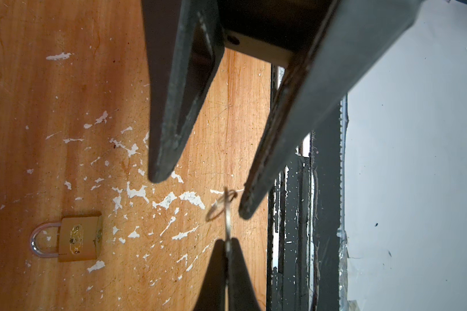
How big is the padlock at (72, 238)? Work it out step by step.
Physical span ≈ 8.2 cm
Edge pixels: (30, 241), (101, 237)
Span in the image = √((101 − 30)² + (241 − 237)²) = 71 px
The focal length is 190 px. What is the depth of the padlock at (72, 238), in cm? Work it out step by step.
Distance = focal length × physical span / span in the image = 190 × 8.2 / 71 = 21.9 cm
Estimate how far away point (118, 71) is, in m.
0.26
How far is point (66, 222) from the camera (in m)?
0.23
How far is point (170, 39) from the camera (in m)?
0.06
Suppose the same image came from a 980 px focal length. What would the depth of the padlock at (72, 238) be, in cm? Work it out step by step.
Distance = focal length × physical span / span in the image = 980 × 8.2 / 71 = 113.2 cm
